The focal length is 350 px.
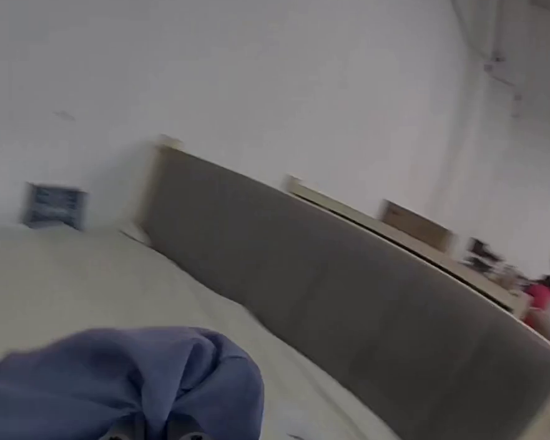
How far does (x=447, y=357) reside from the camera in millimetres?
532

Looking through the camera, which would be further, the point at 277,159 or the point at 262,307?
the point at 277,159

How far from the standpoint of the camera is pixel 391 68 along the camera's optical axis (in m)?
2.354

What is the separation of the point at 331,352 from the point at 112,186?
822 millimetres

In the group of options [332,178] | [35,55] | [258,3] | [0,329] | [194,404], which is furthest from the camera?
[332,178]

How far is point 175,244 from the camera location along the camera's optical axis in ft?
3.022

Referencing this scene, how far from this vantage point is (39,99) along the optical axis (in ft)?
2.525

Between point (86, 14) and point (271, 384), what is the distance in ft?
3.348

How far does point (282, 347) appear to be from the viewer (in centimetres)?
68.4

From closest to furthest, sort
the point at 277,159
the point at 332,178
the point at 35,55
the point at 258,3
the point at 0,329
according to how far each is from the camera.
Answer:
the point at 0,329 < the point at 35,55 < the point at 258,3 < the point at 277,159 < the point at 332,178

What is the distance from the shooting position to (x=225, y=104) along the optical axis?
4.349ft

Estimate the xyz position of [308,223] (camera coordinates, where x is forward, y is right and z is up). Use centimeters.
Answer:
(71.6, 6.7, -0.7)

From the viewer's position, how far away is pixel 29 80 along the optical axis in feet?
2.400

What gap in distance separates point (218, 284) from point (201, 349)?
27.46 inches

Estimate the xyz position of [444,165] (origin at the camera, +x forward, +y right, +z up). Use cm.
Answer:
(323.8, 164.4, 53.3)

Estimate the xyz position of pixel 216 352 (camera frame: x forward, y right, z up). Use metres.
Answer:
(0.138, -0.022, -0.054)

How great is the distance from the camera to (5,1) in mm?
604

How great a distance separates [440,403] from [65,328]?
0.650 m

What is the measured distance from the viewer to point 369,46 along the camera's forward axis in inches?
80.78

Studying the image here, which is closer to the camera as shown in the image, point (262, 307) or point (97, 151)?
point (262, 307)

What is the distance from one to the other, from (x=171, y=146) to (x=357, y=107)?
1.425 meters

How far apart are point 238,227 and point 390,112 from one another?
2.124 meters

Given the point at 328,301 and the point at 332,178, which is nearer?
the point at 328,301
